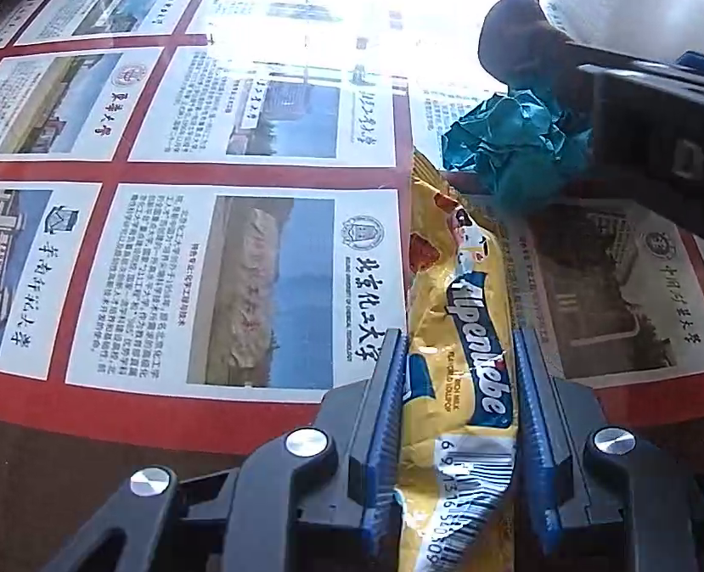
Input: Which is nearer in depth, the point at (549, 54) or the point at (239, 92)?
Output: the point at (549, 54)
Input: For the point at (327, 489) and the point at (80, 70), whose distance to the camera is larger?
Output: the point at (80, 70)
Input: What depth does the camera see the point at (408, 394) at? Roughly is fine.
Output: 11 centimeters
